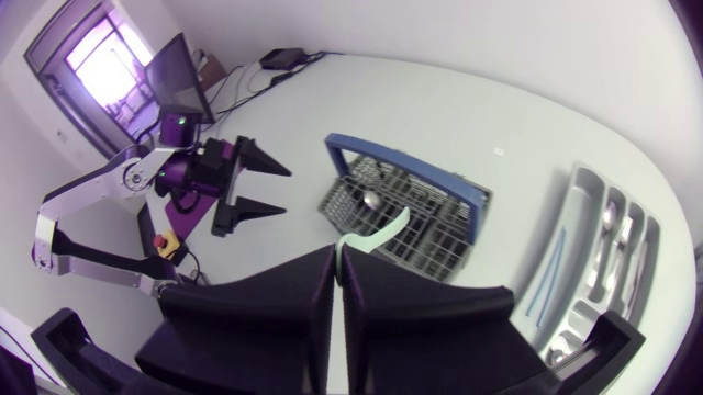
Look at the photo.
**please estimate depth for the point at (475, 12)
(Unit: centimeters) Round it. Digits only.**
46

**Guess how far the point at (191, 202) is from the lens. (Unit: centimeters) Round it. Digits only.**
70

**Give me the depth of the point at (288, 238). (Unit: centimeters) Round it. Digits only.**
51

